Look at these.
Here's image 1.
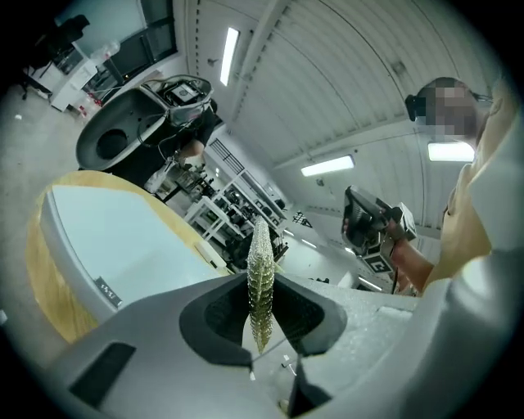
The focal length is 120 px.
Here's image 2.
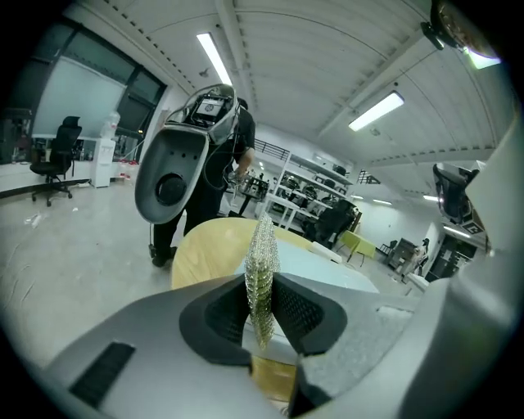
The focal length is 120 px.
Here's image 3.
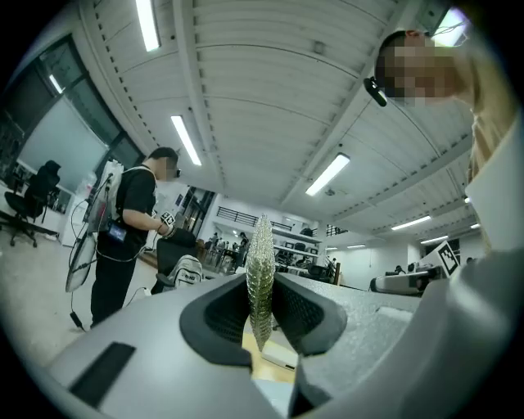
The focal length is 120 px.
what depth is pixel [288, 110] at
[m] 1.56 meters
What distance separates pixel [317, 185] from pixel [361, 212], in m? 2.37 meters
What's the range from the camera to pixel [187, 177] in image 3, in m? 4.19 meters
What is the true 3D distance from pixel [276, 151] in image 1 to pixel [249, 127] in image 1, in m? 1.14 meters
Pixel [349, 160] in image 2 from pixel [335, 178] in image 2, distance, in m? 1.53 meters
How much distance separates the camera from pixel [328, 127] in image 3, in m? 1.60 meters
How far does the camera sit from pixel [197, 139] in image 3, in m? 2.48 meters
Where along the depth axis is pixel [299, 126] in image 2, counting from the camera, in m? 3.42 meters
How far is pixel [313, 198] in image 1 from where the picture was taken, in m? 4.11 meters
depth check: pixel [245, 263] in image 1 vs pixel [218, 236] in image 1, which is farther Pixel [218, 236] in image 1
